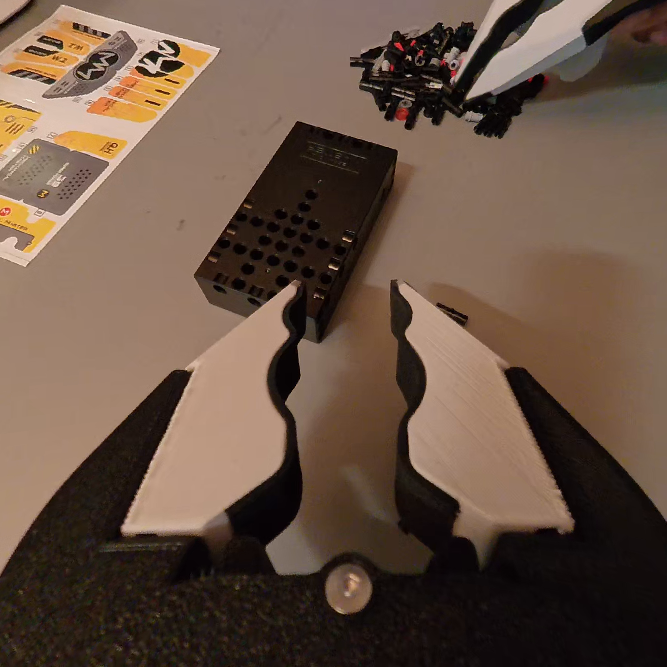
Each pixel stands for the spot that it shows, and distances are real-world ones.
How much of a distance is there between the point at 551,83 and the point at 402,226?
164 millimetres

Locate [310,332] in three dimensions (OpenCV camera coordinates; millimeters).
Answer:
(-9, -1, 178)

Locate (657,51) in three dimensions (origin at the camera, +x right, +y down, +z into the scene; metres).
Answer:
(0.235, -0.204, 0.281)

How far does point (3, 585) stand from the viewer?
0.058m

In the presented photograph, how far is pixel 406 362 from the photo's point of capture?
0.105 m

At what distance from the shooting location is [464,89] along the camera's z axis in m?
0.250

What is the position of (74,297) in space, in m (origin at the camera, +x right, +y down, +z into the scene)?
(-0.120, -0.017, 0.198)

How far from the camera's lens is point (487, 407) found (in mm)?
83

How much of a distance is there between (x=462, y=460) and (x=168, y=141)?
248 millimetres

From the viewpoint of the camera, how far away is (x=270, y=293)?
17.1cm

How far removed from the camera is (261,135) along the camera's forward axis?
0.245 m

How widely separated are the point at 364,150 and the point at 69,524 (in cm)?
19.4

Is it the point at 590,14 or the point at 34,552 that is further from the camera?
the point at 590,14

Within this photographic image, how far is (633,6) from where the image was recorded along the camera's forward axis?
0.181 meters

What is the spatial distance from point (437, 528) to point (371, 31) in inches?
13.18

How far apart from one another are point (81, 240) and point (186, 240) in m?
0.052

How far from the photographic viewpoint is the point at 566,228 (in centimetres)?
21.4

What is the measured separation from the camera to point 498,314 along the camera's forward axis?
19.2 cm

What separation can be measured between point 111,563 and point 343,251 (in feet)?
0.479
